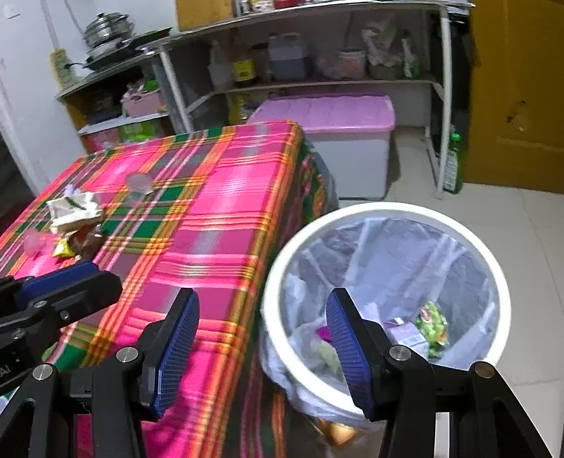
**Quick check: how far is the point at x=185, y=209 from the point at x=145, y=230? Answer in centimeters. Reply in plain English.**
The straight-line distance between the point at x=185, y=209 and the point at x=145, y=230 is 6 centimetres.

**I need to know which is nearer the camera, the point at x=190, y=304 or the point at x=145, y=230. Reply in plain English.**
For the point at x=190, y=304 versus the point at x=145, y=230, closer to the camera is the point at x=190, y=304.

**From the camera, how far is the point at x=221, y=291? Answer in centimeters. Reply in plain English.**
From the viewpoint of this photo, the point at x=221, y=291 is 26 centimetres away.

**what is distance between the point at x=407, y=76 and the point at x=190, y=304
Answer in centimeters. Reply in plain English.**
The estimated distance from the point at x=190, y=304 to the point at x=407, y=76 is 124 centimetres.

